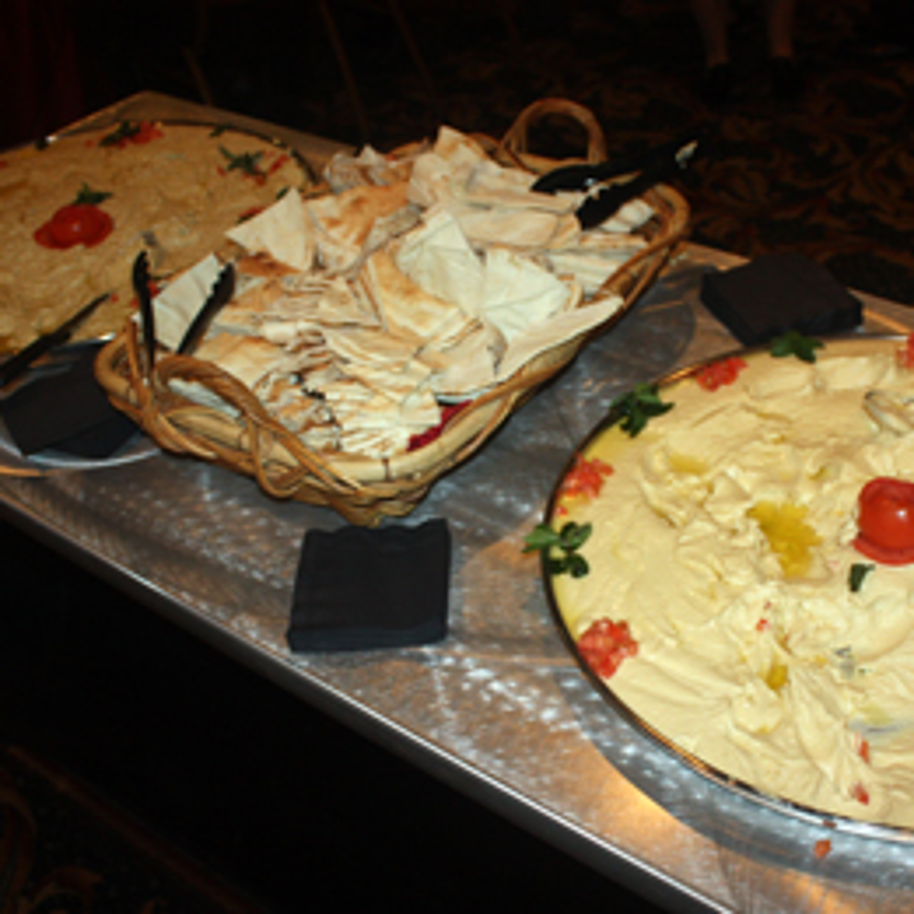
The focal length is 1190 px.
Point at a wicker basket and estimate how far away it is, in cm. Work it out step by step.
Location: (355, 471)
Edge pixels: (173, 449), (684, 232)
Size in the image = √((684 - 173)² + (449 - 232)²) = 555 px
Real size ≈ 39.7 cm
Distance from the camera = focal length · real size / size in the image = 1190 · 39.7 / 555 = 85.1 cm
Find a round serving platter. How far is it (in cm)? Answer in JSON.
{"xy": [831, 814], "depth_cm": 68.0}
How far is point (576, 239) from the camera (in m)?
1.000
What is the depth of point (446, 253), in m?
0.956
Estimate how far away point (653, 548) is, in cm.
82.4
